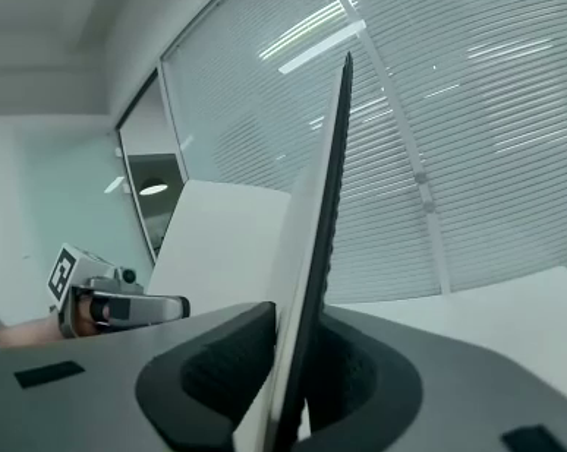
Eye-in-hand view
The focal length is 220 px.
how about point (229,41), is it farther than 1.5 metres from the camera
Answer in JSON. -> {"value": false}
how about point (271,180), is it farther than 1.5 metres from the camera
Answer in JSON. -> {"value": false}
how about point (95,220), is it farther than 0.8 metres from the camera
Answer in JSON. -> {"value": true}
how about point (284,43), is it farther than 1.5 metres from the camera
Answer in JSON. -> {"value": false}
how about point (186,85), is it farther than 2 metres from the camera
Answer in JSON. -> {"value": false}
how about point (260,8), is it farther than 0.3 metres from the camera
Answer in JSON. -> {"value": true}
